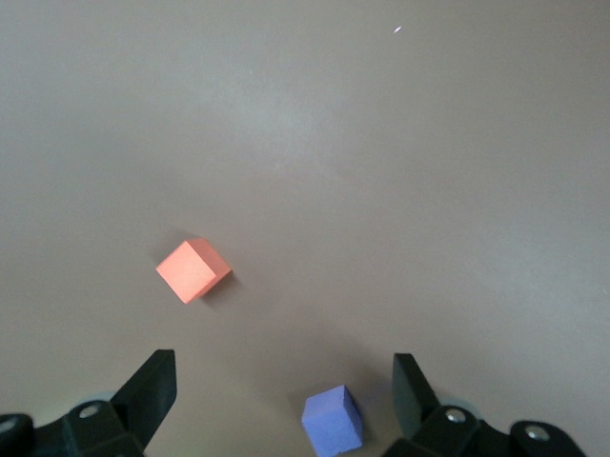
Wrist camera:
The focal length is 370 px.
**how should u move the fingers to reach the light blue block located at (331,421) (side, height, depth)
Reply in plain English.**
To land the fingertips on the light blue block located at (331,421), translate the gripper 0.039 m right, 0.205 m down and 0.288 m forward.

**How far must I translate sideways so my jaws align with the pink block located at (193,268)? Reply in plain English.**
The left-right offset of the pink block located at (193,268) with respect to the end effector is 0.141 m left.

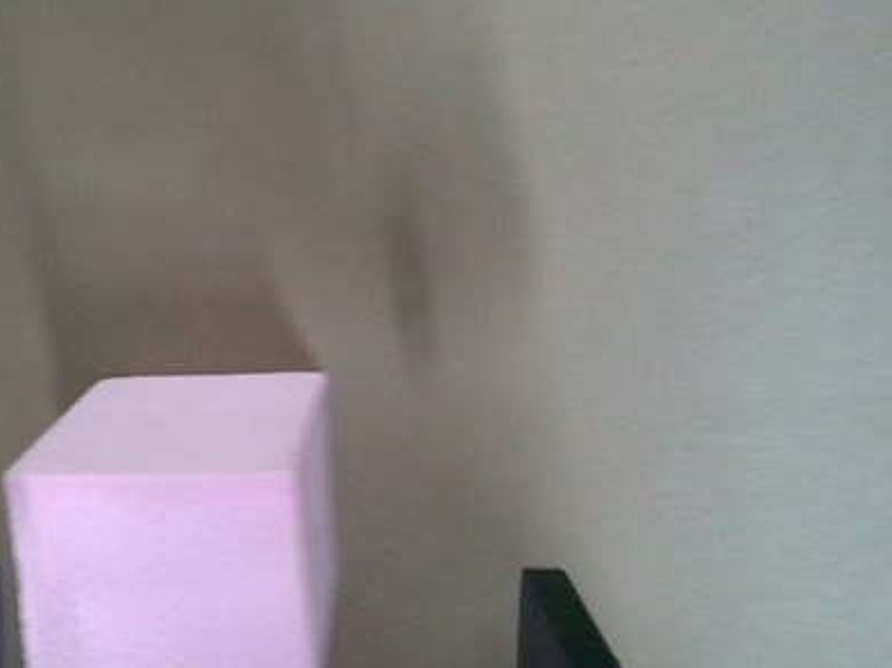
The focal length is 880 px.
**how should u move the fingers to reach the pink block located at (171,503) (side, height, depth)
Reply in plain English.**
To land the fingertips on the pink block located at (171,503), translate the gripper 0.016 m left, 0.023 m up and 0.004 m back.

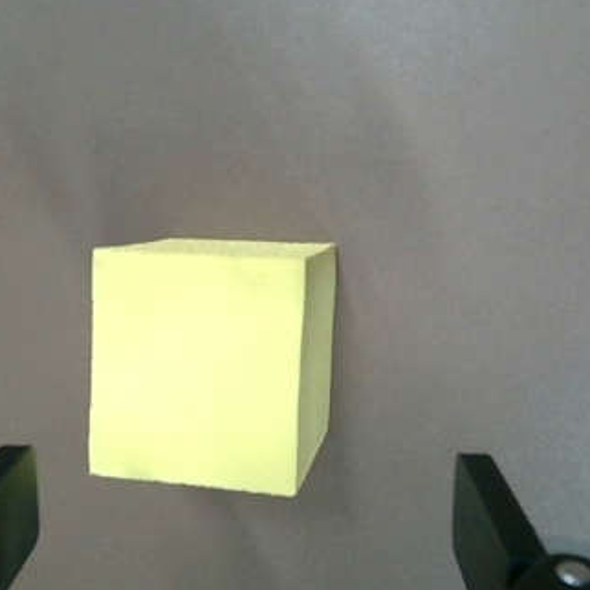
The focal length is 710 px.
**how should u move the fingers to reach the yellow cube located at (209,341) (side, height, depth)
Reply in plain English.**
To land the fingertips on the yellow cube located at (209,341), translate the gripper 0.012 m left, 0.028 m up and 0.028 m forward.

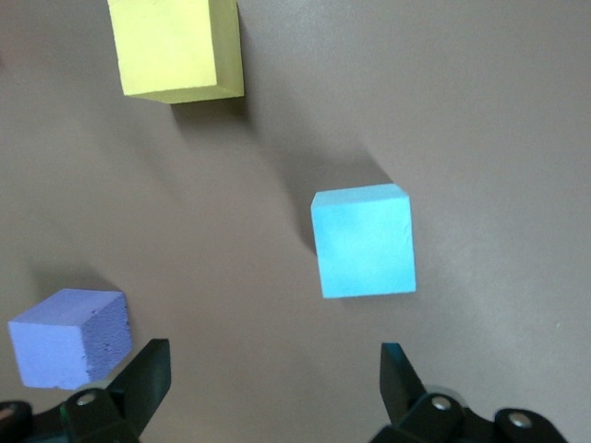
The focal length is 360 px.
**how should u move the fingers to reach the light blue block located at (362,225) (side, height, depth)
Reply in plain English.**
To land the fingertips on the light blue block located at (362,225), translate the gripper 0.049 m right, 0.057 m up and 0.060 m forward.

